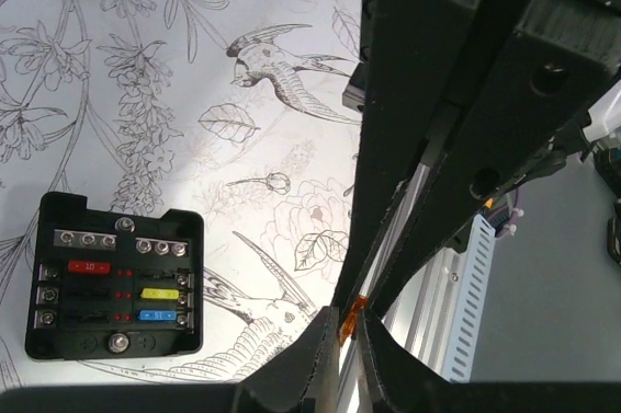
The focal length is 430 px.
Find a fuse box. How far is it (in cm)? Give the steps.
Position in the image: (117, 276)
Edge pixels: (111, 357), (127, 214)
Size in the image = sqrt((127 - 111)^2 + (357 - 214)^2) = 144 px
Actual size ≈ 8.4 cm
Depth = focal length * actual size / size in the image = 430 * 8.4 / 144 = 25.1 cm
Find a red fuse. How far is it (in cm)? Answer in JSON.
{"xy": [79, 267], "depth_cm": 22.6}
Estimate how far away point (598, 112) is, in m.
0.351
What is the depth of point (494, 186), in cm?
11.9
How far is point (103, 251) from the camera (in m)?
0.241
